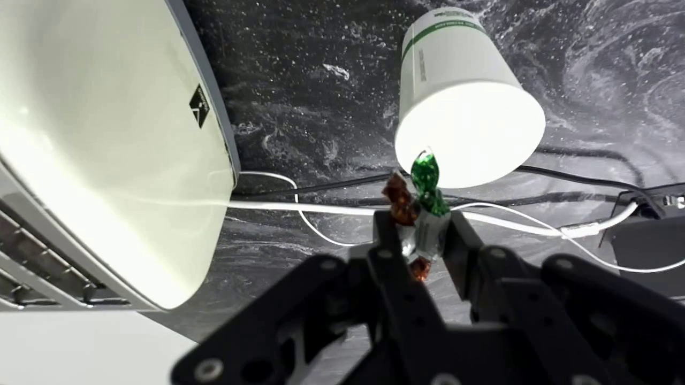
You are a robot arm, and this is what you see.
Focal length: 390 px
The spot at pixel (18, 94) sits 15.9 centimetres from the camera.
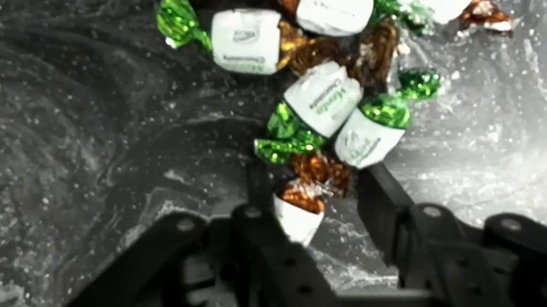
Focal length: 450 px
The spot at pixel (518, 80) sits 16.5 centimetres from the camera.
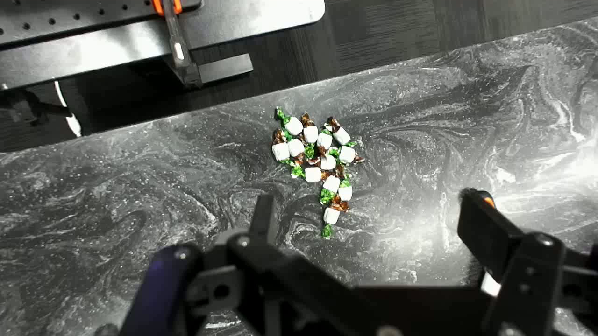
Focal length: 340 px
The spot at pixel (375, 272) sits 53.7 centimetres from the camera.
